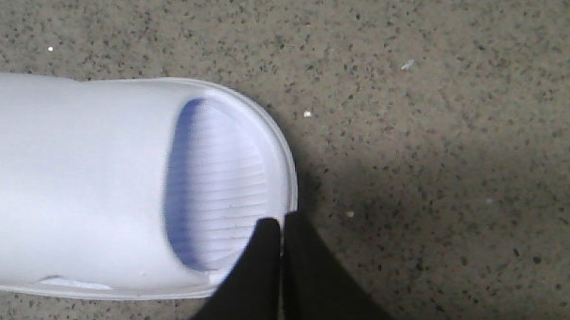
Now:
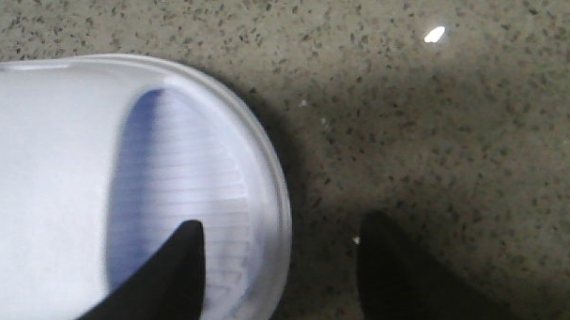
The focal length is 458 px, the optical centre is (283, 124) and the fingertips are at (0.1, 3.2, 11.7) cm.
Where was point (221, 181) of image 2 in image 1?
[244, 164]
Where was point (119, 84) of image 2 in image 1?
[173, 93]
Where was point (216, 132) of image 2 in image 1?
[241, 128]
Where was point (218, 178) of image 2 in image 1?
[242, 162]
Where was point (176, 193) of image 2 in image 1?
[210, 175]
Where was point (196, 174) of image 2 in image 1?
[226, 160]
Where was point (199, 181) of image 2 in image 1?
[228, 165]
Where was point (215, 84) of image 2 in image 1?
[242, 97]
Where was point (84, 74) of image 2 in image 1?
[148, 87]
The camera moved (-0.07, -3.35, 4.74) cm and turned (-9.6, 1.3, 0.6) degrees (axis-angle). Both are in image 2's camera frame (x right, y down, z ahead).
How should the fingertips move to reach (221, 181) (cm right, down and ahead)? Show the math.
In image 1: (244, 164)
Lens distortion: small
With the camera's turn undone = (244, 164) rotated by (9.6, -1.3, -0.6) degrees = (234, 88)
Shift in y = 88 - 181 = -93 px
Pixels from centre = 88 - 124 = -36 px
Depth = (focal length * move down - pixels from centre * move ahead) / shift = (458 * (-3.35) - (-36) * 4.74) / (-93) = (-1534.3 - (-170.64)) / (-93) = -1363.66 / (-93) = 14.7 cm
Right of the camera = (x - centre x) * depth / focal length = (221 - 283) * 14.7 / 458 = -2.0 cm
Down from the camera = (y - centre y) * depth / focal length = (181 - 124) * 14.7 / 458 = 1.8 cm
From the fingertips = (right, down, depth) - fingertips = (-2.0, 1.8, 14.7) - (0.1, 3.2, 11.7) = (-2.1, -1.4, 3.0) cm
Between the fingers? no
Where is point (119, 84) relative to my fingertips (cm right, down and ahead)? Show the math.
In image 1: (173, 93)
Lens distortion: small
With the camera's turn undone = (173, 93) rotated by (9.6, -1.3, -0.6) degrees = (158, 15)
Shift in y = 15 - 84 = -69 px
Pixels from centre = 15 - 124 = -109 px
Depth = (focal length * move down - pixels from centre * move ahead) / shift = (458 * (-3.35) - (-109) * 4.74) / (-69) = (-1534.3 - (-516.66)) / (-69) = -1017.64 / (-69) = 14.7 cm
Right of the camera = (x - centre x) * depth / focal length = (119 - 283) * 14.7 / 458 = -5.3 cm
Down from the camera = (y - centre y) * depth / focal length = (84 - 124) * 14.7 / 458 = -1.3 cm
From the fingertips = (right, down, depth) - fingertips = (-5.3, -1.3, 14.7) - (0.1, 3.2, 11.7) = (-5.4, -4.5, 3.0) cm
Between the fingers? no
